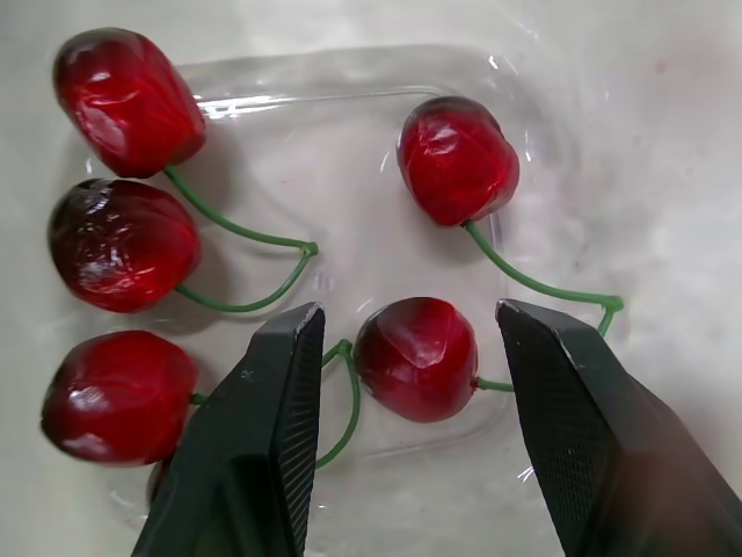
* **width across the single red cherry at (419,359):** 2.8 cm
